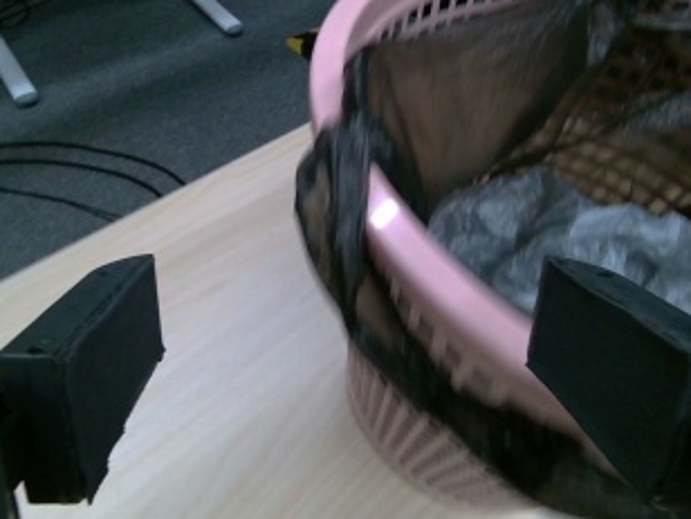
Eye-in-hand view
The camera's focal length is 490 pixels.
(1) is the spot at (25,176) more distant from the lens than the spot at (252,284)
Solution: Yes.
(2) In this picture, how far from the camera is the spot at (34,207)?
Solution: It's about 1.2 meters away.
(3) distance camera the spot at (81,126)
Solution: The camera is 1.4 meters from the spot at (81,126).
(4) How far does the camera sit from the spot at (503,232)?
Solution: It's roughly 0.3 meters from the lens.
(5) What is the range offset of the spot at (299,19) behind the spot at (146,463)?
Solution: I'd say 1.6 meters.
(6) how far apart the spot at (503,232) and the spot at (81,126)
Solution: Looks like 1.5 meters.
